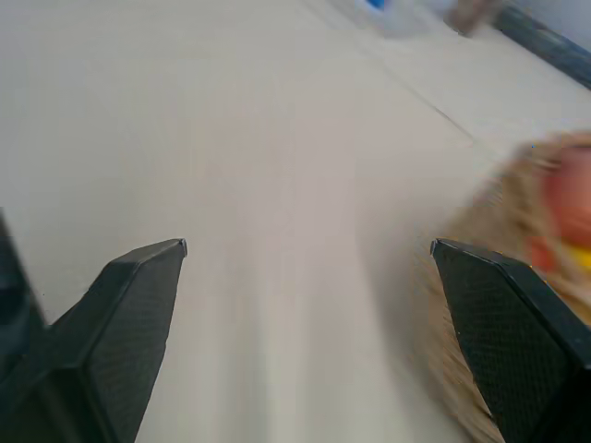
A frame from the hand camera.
**Looking at this photo, what's the depth of point <213, 378>?**
roughly 17.0 centimeters

**Please tell me the depth of point <283, 280> as seen from the camera.**
roughly 21.0 centimeters

**Determine the distance from point <516, 402> to point <137, 401>.**
roughly 7.2 centimeters

**Camera-wise, point <516, 402> or point <337, 279>, which is closer?**
point <516, 402>

**I want to know how far point <136, 351> is from point <213, 378>.**
roughly 11.3 centimeters

